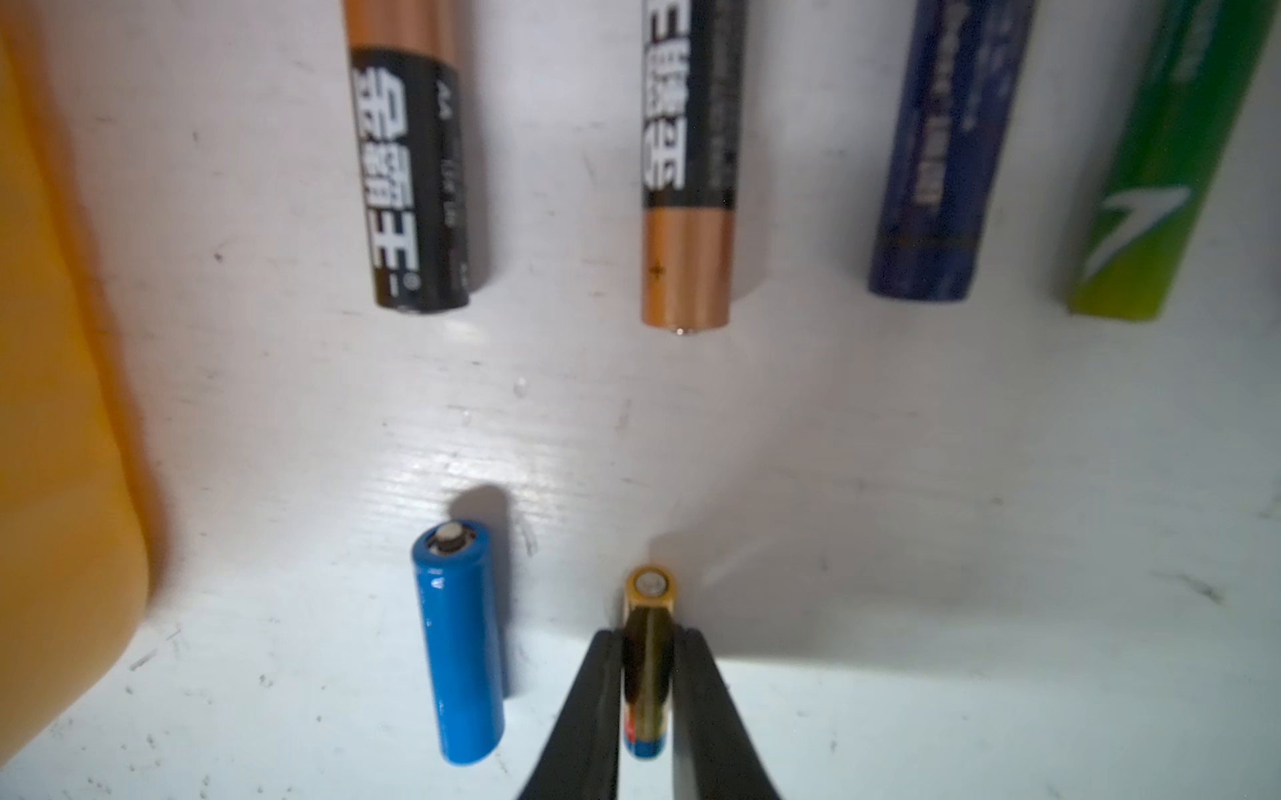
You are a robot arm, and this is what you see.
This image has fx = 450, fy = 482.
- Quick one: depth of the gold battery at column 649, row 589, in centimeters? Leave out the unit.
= 8.6
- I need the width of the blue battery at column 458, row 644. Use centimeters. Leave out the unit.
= 1.4
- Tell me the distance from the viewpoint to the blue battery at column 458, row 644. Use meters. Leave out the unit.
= 0.086
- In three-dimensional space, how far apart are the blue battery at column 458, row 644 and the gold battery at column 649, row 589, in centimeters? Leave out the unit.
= 3.8
